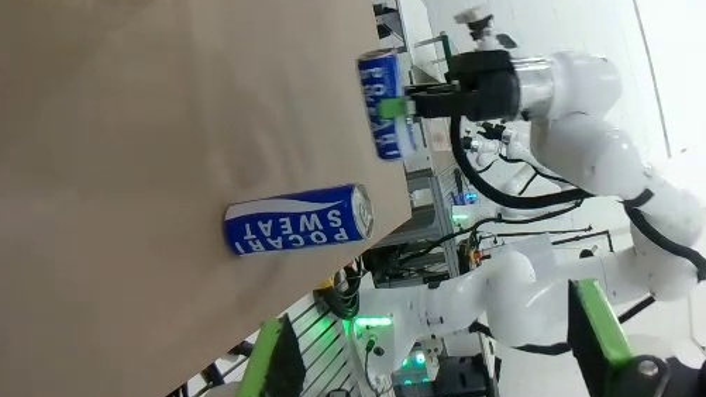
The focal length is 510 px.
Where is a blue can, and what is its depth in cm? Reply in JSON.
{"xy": [320, 217], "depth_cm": 43.0}
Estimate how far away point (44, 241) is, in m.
0.246
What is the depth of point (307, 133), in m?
0.699
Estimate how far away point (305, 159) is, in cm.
66.8
